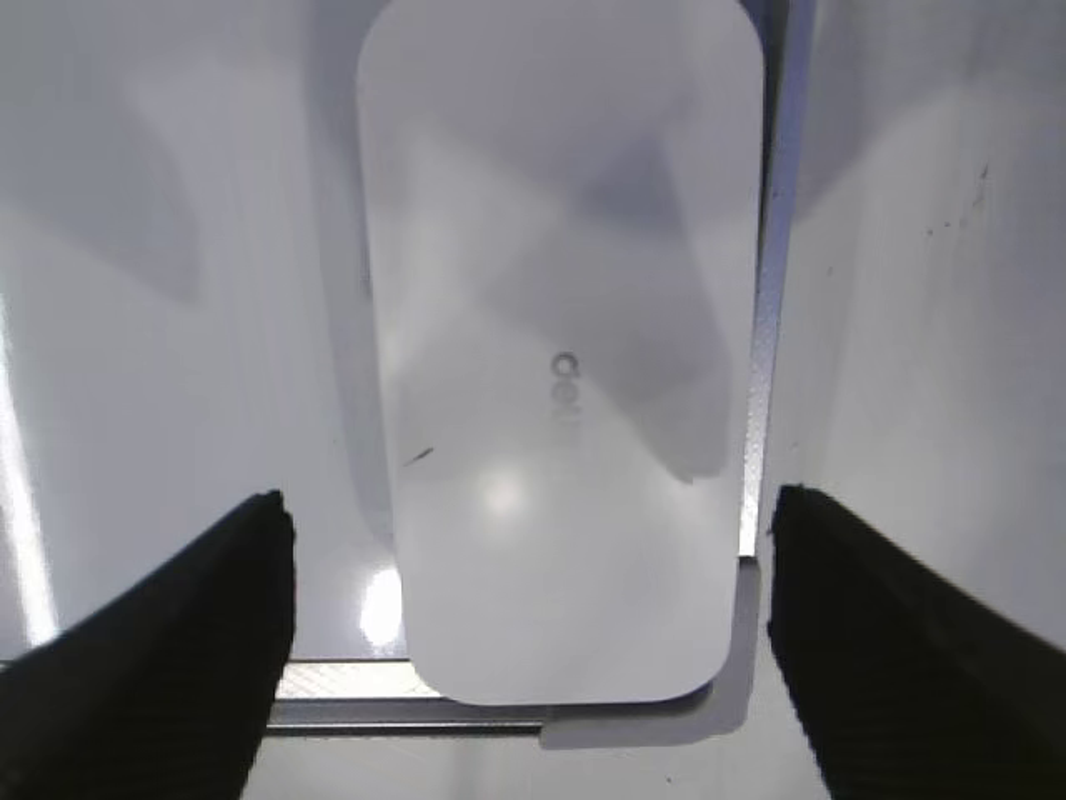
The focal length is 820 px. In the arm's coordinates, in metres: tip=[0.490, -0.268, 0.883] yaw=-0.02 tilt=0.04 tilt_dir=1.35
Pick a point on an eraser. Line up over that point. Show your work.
Eraser: at (558, 350)
Going straight down, the gripper lands at: (524, 455)
Gap right in the image: about 0.006 m
Gap up in the image: about 0.020 m
Image right, in the arm's axes = (cos(yaw), sin(yaw)) = (cos(-0.02), sin(-0.02)) = (1.000, -0.020)
Image up, in the arm's axes = (-sin(yaw), cos(yaw)) = (0.020, 1.000)
Move = gap right * image right + gap up * image up = 0.006 * (1.000, -0.020) + 0.020 * (0.020, 1.000) = (0.006, 0.020) m
Goal = tip + move = (0.490, -0.268) + (0.006, 0.020) = (0.496, -0.248) m
Length of the move = sqrt(0.006^2 + 0.020^2) = 0.021 m
Lined up already (within 0.02 m)? 0.021 >= 0.02, so no
